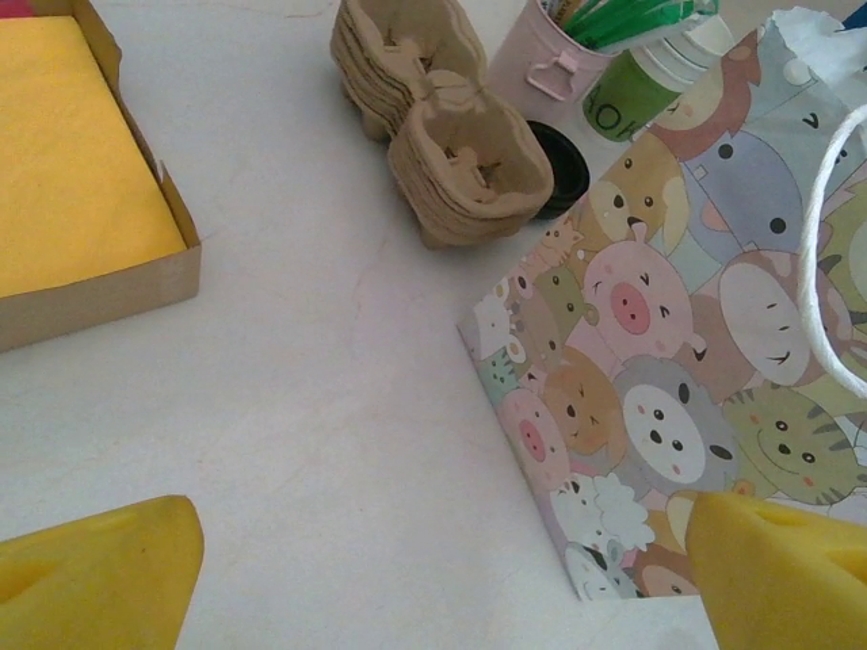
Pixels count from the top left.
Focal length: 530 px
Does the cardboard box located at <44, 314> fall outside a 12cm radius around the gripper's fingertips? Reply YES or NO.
YES
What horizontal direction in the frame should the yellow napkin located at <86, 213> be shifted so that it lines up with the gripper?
right
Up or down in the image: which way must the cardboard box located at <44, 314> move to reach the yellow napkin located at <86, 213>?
up
